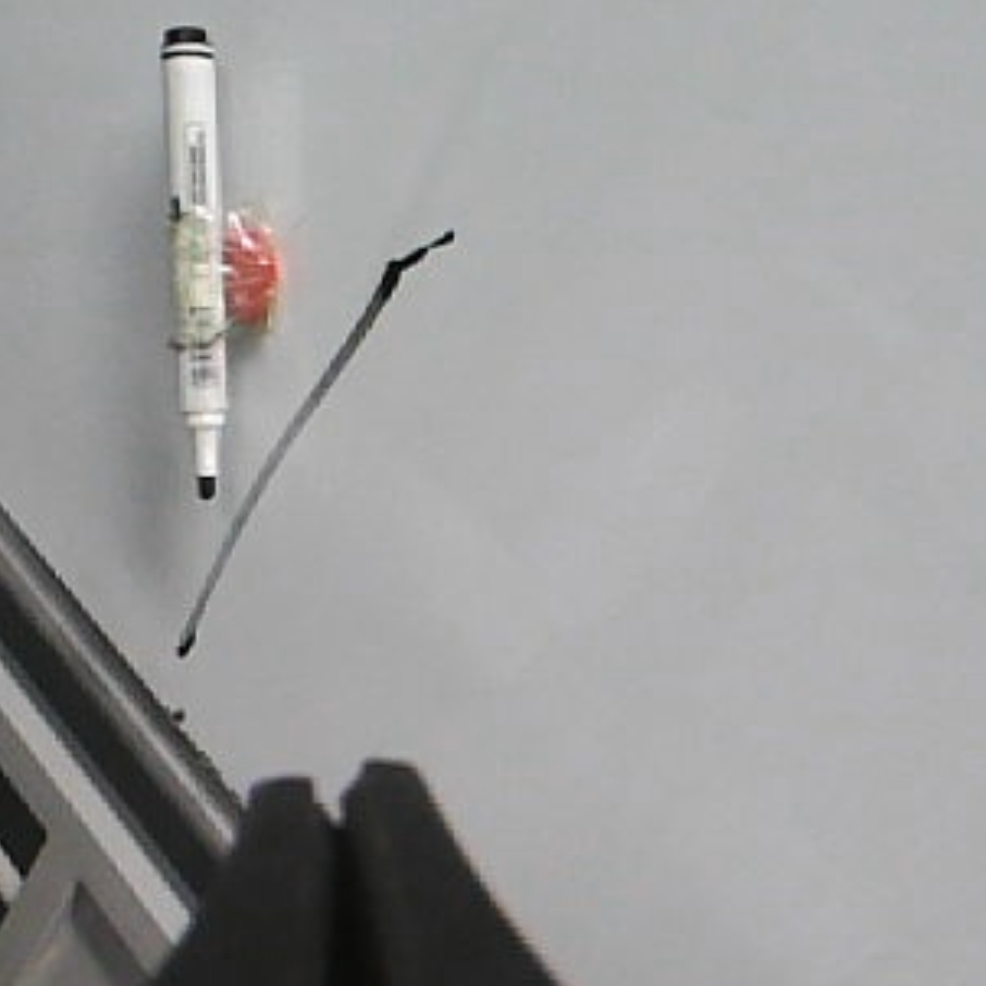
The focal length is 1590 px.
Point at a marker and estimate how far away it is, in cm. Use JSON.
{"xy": [190, 63], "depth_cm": 46.3}
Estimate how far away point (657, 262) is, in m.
0.392
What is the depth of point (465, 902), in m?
0.093
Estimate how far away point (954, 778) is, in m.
0.353
